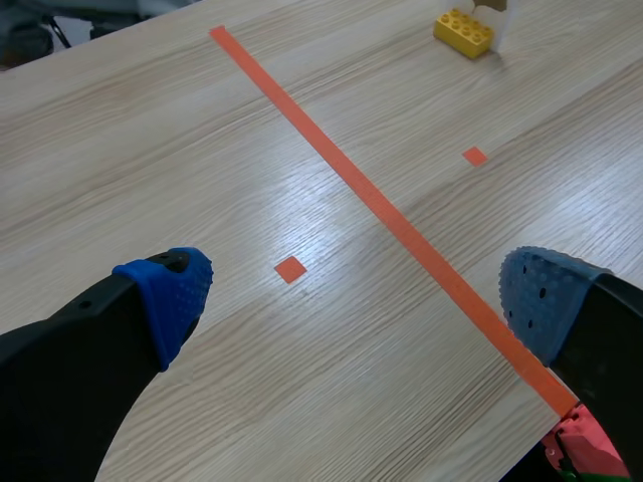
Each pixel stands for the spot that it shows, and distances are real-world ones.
the spot at pixel (514, 84) / the spot at pixel (275, 309) distance: 36.8 cm
3D distance between the spot at pixel (399, 418) and the spot at pixel (574, 138): 33.8 cm
range to the spot at pixel (188, 222): 35.2 cm
closer one (the spot at pixel (574, 138), the spot at pixel (61, 343)): the spot at pixel (61, 343)
depth to the spot at pixel (257, 53): 46.1 cm
nearer item, the spot at pixel (399, 418) vs the spot at pixel (514, 84): the spot at pixel (399, 418)
3D dist the spot at pixel (61, 343) to the spot at pixel (257, 53): 46.5 cm
